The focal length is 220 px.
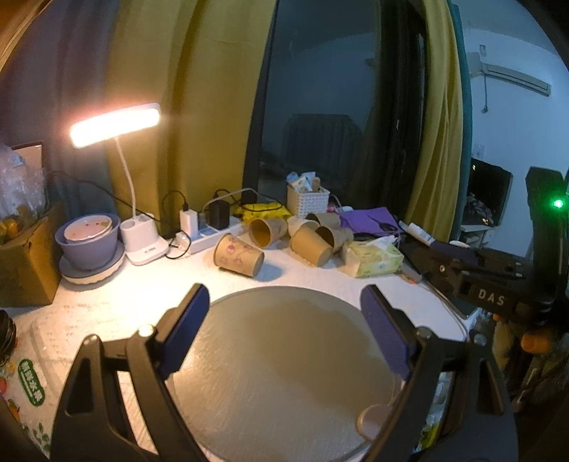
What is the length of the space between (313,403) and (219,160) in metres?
0.524

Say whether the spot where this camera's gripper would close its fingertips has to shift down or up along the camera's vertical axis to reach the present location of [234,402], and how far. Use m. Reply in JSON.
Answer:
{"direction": "down", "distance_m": 0.163}

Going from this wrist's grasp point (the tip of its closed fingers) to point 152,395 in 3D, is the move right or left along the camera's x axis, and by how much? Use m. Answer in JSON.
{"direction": "left", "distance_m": 0.040}

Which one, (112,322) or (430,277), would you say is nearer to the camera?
(112,322)

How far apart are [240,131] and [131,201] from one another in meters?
0.313

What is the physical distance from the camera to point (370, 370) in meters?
0.235

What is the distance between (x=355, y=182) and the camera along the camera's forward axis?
1137 mm

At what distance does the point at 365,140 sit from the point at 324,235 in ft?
2.700

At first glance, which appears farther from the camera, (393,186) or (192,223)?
(393,186)

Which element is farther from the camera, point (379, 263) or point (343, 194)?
point (343, 194)

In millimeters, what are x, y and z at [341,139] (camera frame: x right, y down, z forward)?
(271, -418, 918)

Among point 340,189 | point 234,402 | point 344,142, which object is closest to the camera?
point 234,402

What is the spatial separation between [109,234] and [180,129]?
0.897 ft

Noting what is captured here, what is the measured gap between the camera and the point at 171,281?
371mm

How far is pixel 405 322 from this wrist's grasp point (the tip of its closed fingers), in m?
0.075

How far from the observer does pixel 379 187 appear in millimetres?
1154

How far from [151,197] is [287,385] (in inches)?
18.21

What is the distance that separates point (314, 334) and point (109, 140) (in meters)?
0.529

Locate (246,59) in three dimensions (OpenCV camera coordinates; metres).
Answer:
(-0.084, -0.395, 0.384)

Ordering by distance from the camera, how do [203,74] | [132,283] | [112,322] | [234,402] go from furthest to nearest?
1. [203,74]
2. [132,283]
3. [112,322]
4. [234,402]

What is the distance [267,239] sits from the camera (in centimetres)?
53.4

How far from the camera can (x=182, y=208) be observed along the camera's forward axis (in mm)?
477

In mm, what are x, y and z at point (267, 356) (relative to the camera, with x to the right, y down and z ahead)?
(-20, 169, 256)

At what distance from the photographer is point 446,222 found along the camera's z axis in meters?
0.946

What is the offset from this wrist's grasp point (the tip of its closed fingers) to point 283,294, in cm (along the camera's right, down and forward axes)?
(0.0, 8.0, 24.8)

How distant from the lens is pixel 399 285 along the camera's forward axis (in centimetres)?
41.5

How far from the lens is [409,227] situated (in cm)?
56.1
